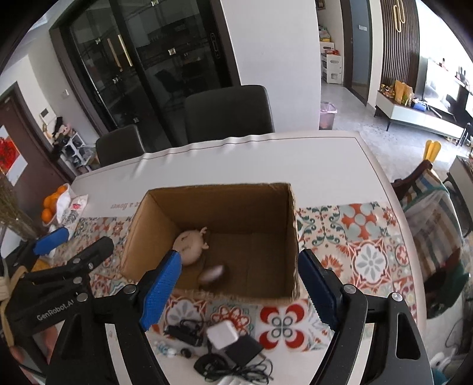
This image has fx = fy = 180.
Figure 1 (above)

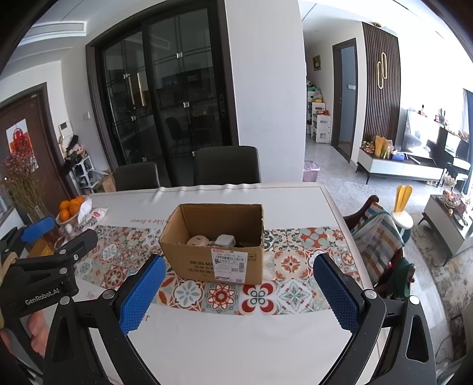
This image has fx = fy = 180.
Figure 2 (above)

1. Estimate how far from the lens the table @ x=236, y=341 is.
Approx. 12.7 inches
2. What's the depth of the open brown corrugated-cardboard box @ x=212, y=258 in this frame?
Approx. 15.0 inches
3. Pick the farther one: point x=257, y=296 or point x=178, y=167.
Point x=178, y=167
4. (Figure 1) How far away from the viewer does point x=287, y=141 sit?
Approx. 20.7 inches
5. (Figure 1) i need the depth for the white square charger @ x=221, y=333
Approx. 9.5 inches
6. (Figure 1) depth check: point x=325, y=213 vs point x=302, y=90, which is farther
Point x=302, y=90
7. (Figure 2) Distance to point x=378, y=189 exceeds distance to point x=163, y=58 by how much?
Approx. 31.0 inches
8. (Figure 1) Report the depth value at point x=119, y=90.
Approx. 48.3 inches
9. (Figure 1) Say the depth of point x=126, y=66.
Approx. 40.2 inches
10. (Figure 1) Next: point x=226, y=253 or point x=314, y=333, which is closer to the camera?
Point x=314, y=333
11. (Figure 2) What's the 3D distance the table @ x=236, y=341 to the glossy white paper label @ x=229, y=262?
Approx. 7.4 inches
